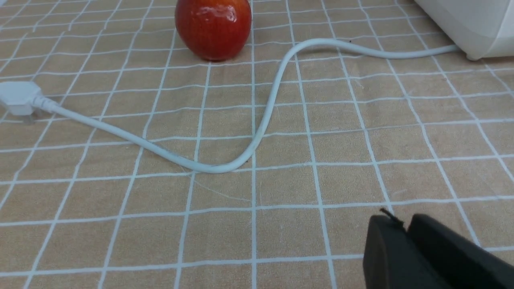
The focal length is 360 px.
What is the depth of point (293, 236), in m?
0.24
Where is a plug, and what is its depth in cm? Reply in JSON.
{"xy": [18, 98], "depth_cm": 30.3}
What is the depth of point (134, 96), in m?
0.34
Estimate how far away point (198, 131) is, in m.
0.31
